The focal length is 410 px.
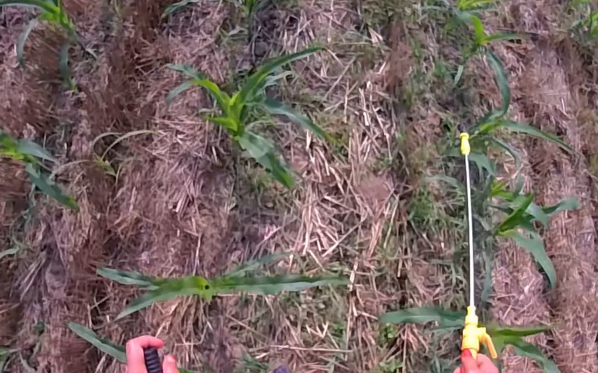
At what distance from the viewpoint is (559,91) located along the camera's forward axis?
62.06 inches

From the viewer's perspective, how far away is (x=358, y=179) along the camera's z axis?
1.36 m

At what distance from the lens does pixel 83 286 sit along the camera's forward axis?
43.10 inches

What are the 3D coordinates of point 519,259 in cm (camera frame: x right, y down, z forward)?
(79.0, 23.6, 130.1)

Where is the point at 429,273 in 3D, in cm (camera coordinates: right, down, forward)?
(42.0, 27.6, 125.1)

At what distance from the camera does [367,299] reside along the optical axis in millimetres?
1180

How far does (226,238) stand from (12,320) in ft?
2.73

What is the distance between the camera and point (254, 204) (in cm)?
134.4

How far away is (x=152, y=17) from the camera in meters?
1.45

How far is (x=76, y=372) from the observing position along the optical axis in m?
1.02

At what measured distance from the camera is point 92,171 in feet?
3.57

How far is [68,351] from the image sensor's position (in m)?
0.98

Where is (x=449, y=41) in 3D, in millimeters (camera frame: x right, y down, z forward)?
(644, -681, 1679)
